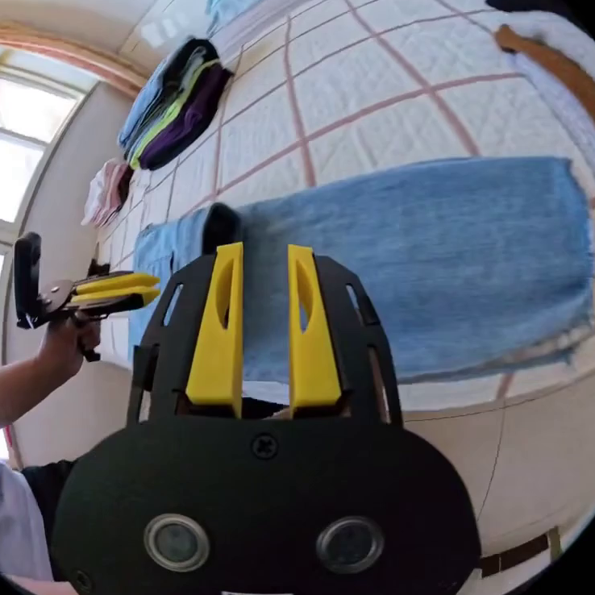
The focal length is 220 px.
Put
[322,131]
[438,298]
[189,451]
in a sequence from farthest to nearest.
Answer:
[322,131] > [438,298] > [189,451]

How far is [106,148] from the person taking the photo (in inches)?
40.14

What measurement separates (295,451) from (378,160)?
10.67 inches

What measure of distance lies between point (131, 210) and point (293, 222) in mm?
807

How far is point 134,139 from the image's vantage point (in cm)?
48.4

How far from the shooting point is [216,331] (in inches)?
2.94

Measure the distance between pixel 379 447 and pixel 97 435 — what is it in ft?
5.526

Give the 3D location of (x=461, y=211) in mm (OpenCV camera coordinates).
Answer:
(154, -74, 168)

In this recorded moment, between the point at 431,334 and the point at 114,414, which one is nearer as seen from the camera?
the point at 431,334

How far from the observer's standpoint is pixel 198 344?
71mm

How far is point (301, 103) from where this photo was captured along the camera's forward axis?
0.287 metres

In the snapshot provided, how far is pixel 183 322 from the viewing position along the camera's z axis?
7.6 centimetres

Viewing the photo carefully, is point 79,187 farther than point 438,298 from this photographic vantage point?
Yes

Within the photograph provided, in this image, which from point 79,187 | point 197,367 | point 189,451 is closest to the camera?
point 189,451

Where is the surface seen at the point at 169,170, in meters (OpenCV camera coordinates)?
(-0.371, -0.371, 0.523)

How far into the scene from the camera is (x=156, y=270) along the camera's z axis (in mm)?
315

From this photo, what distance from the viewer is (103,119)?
3.143ft

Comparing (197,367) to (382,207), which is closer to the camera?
(197,367)

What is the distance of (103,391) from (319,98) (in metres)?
1.656

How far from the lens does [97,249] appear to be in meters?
0.971

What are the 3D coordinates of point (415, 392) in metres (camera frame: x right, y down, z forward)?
(0.114, 0.091, 0.191)

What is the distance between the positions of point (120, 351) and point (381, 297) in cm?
79.7

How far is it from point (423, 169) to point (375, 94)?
6.01 inches
